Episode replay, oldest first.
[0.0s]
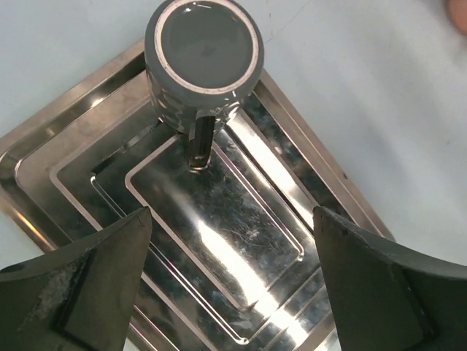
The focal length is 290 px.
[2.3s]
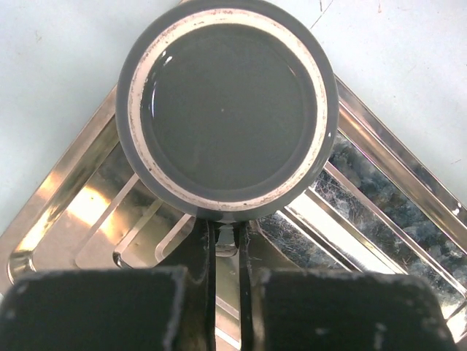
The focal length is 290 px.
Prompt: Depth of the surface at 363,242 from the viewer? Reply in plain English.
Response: The depth at the surface at 363,242 is 21.1 cm.

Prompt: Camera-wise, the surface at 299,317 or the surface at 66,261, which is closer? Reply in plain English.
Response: The surface at 299,317 and the surface at 66,261 differ in depth, and the closer of them is the surface at 299,317.

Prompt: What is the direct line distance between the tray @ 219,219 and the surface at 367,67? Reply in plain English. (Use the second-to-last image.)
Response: The 3D distance between the tray @ 219,219 and the surface at 367,67 comes to 23.4 cm.

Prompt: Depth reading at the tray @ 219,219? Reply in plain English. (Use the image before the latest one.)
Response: The tray @ 219,219 is at a depth of 27.7 cm.

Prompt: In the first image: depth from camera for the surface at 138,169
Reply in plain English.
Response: The surface at 138,169 is at a depth of 26.1 cm.

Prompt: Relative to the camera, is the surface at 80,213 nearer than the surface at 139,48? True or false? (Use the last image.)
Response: false

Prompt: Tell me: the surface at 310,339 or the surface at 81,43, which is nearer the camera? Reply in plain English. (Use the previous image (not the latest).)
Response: Comparing how far the surface at 310,339 and the surface at 81,43 are from the camera, the nearer is the surface at 81,43.

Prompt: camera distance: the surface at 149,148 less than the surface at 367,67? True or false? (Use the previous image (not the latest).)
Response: true

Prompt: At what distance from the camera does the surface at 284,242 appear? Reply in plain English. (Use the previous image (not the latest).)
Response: The z-distance from the camera to the surface at 284,242 is 29.1 cm.

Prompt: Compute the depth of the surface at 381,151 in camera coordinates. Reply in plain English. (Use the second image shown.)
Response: The depth of the surface at 381,151 is 19.3 cm.

